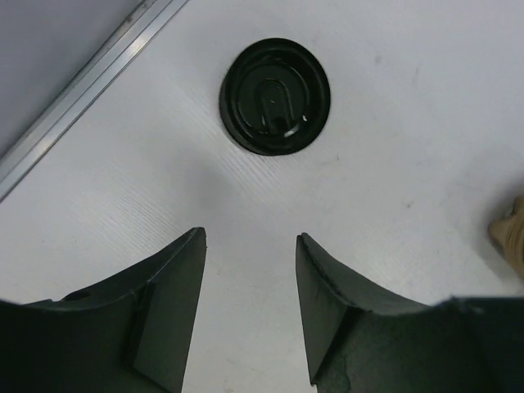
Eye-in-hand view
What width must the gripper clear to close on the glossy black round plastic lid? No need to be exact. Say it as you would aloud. Ninety millimetres.
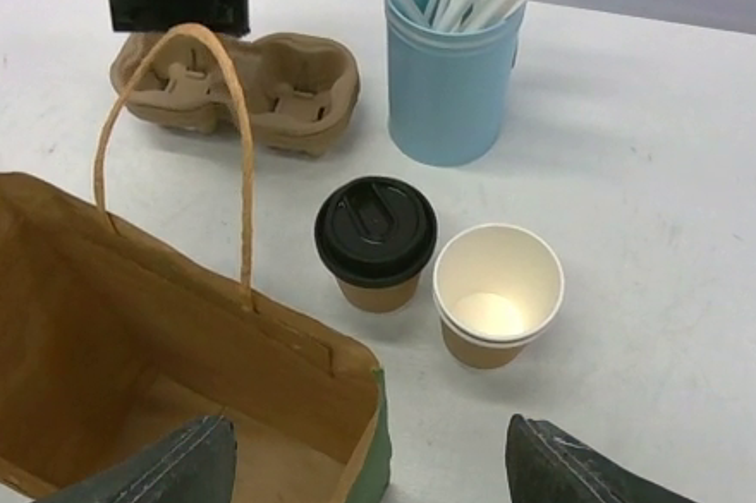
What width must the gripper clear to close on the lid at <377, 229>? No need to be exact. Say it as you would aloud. Eighty-seven millimetres.
